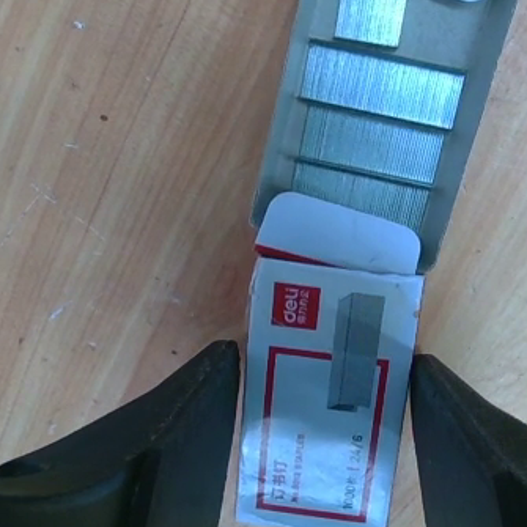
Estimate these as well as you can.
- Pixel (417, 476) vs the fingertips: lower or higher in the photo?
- Lower
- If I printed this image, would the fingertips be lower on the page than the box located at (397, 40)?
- Yes
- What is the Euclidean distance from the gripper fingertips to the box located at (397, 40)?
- About 0.075 metres
